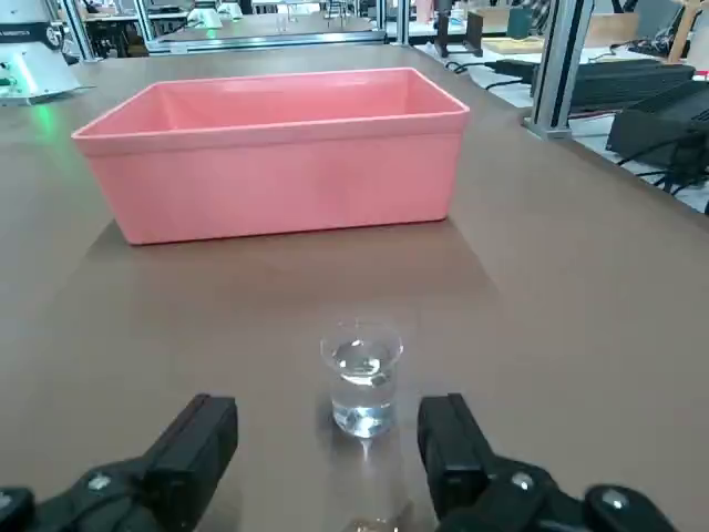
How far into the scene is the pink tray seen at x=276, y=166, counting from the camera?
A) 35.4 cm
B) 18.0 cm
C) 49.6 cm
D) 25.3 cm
A) 35.4 cm
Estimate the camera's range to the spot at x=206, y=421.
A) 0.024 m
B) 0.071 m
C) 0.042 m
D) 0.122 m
D) 0.122 m
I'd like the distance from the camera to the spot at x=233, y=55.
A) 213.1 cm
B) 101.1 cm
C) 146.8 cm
C) 146.8 cm
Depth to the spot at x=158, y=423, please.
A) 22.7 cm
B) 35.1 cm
A) 22.7 cm
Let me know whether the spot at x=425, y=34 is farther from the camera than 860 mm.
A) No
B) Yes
B) Yes
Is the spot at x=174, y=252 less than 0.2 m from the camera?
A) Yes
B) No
B) No
